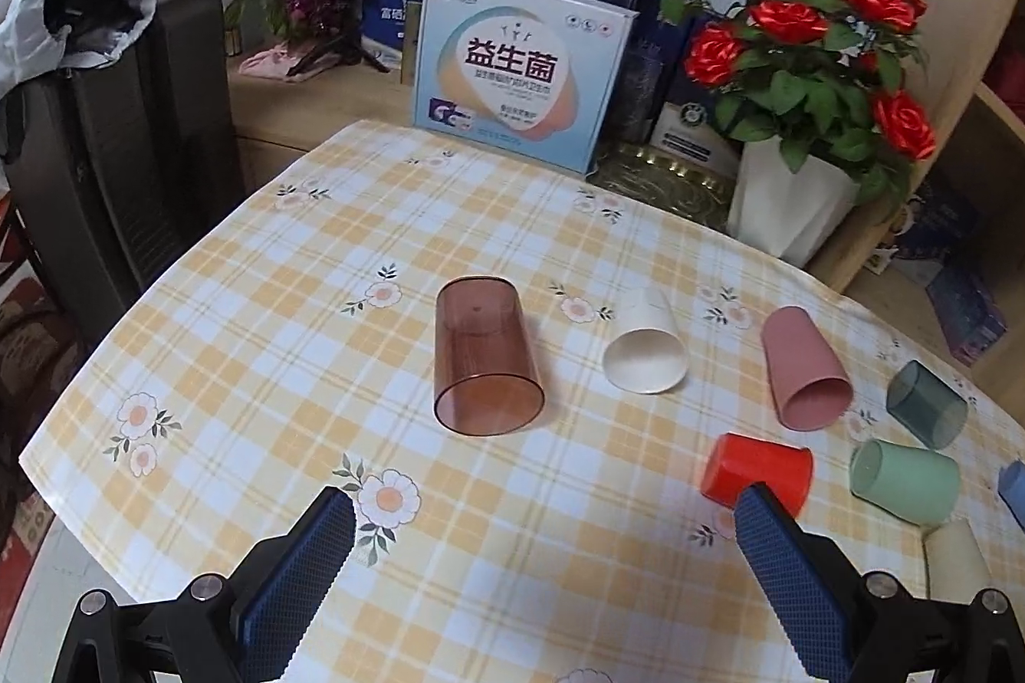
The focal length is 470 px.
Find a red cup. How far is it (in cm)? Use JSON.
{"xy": [743, 460], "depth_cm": 29.4}
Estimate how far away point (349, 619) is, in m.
0.225
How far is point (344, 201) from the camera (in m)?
0.448
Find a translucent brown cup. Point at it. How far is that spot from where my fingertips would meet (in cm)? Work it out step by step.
Where the fingertips would meet: pixel (541, 475), depth ≈ 13.1 cm
Translucent brown cup: pixel (487, 384), depth ≈ 29.2 cm
Ahead = object depth − fingertip depth = 29.2 − 13.1 = 16.1 cm
Right of the fingertips ≈ -3.4 cm
Down from the fingertips ≈ -1.5 cm
Distance = √(ahead² + right² + down²) = √(16.1² + (-3.4)² + (-1.5)²) = 16.5 cm
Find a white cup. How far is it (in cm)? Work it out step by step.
Pixel: (645, 352)
Edges: (622, 300), (657, 392)
Span in the image = √((657 − 622)² + (392 − 300)²) = 98 px
Real span ≈ 7.8 cm
Depth = focal length × real span ÷ span in the image = 470 × 7.8 ÷ 98 = 37.4 cm
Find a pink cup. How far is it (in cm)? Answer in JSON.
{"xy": [811, 377], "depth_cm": 34.2}
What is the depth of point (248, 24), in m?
0.736
